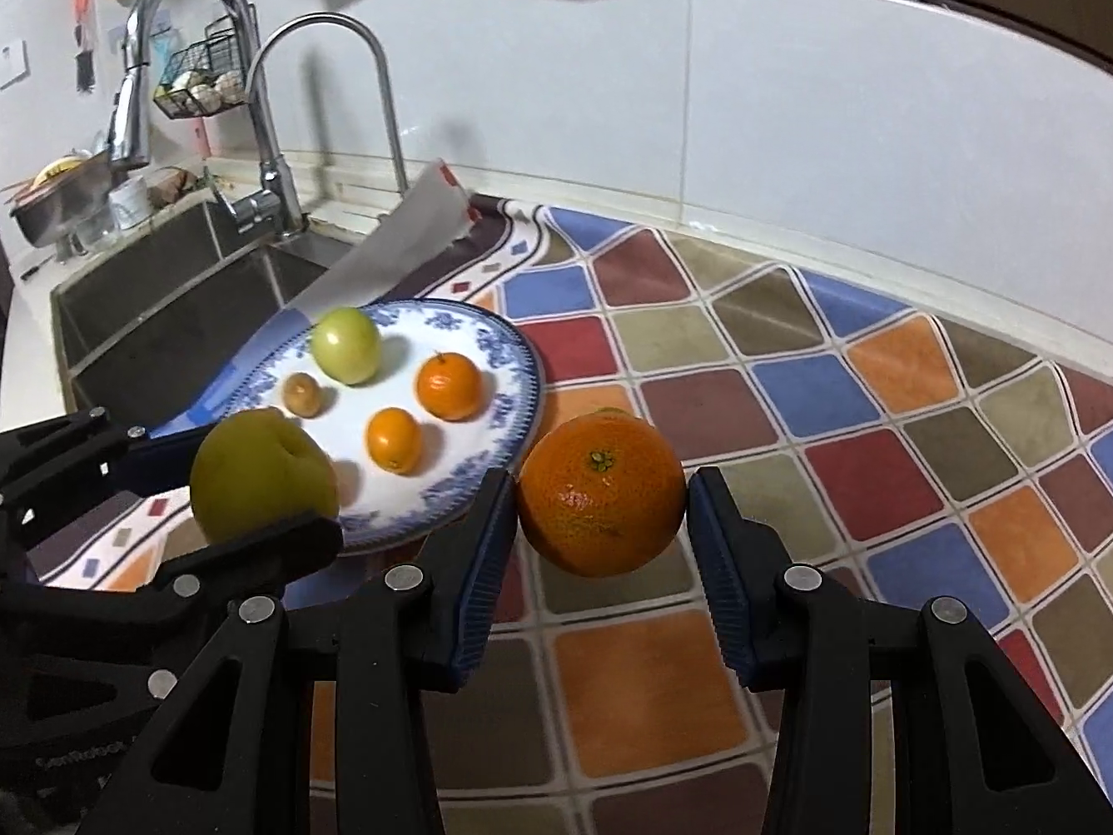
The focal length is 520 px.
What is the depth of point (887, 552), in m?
0.22
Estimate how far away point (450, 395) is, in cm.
28.0
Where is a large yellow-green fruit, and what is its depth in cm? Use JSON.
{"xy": [259, 469], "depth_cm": 11.2}
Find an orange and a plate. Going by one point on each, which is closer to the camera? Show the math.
Orange: at (601, 492), depth ~ 10.9 cm
Plate: at (384, 507), depth ~ 23.8 cm
Comparison: 10.9 < 23.8
Closer to the camera: orange
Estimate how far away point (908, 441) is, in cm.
27.5
